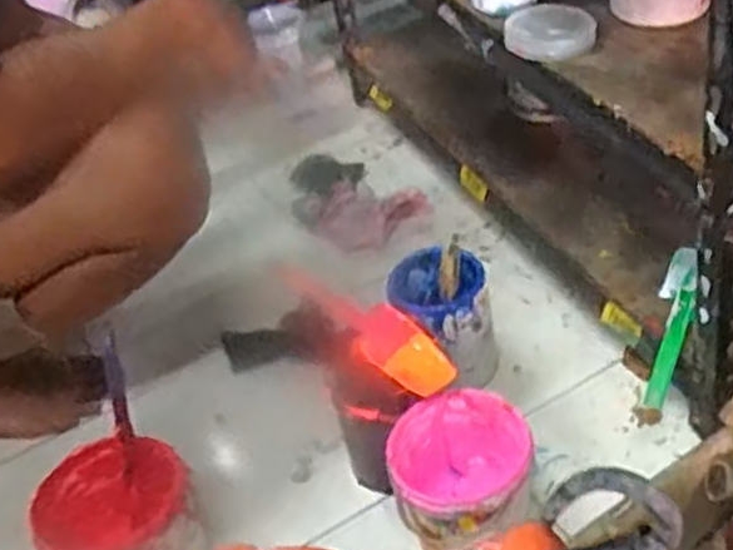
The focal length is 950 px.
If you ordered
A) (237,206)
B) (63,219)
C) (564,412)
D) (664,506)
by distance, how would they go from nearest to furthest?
(664,506) < (63,219) < (564,412) < (237,206)

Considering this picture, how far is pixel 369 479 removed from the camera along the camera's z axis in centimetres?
90.0

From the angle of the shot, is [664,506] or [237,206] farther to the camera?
[237,206]

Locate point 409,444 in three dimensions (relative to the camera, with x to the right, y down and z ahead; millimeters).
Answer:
(40, 151, 851)

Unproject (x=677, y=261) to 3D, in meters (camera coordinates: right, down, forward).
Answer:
(0.329, -0.015, 0.966)

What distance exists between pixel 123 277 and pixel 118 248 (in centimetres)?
3.8

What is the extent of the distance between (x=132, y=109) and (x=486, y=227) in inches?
20.04

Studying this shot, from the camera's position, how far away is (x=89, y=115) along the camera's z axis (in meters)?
0.812

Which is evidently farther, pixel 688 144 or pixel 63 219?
pixel 63 219

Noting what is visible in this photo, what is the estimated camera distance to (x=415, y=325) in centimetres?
88.2

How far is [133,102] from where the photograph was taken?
2.730 feet

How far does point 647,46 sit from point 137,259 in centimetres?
51.3

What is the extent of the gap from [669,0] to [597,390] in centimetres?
40.1

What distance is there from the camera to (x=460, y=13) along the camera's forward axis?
3.323 ft

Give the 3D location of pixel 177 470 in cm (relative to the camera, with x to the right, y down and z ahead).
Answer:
(-16.0, 17.1, 86.4)

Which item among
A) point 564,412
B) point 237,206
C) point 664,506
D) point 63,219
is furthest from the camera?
point 237,206

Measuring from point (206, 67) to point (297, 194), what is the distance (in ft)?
1.271

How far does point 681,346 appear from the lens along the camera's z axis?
0.865m

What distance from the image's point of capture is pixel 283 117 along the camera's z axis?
139.4 cm

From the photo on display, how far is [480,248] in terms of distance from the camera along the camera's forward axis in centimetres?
116.3

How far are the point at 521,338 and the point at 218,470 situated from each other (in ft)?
1.142

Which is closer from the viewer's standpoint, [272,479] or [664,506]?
[664,506]

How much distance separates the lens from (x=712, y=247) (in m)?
0.761
